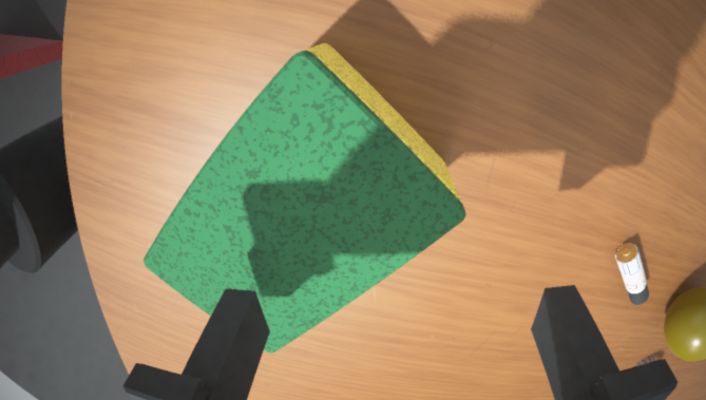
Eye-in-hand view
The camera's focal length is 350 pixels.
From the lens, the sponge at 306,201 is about 0.102 m away.
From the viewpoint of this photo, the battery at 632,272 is 0.143 m away.
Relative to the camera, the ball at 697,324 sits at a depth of 0.135 m.
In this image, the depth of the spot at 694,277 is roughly 0.163 m.
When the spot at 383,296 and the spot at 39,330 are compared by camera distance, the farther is the spot at 39,330.
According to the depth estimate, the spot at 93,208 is 0.162 m from the camera.
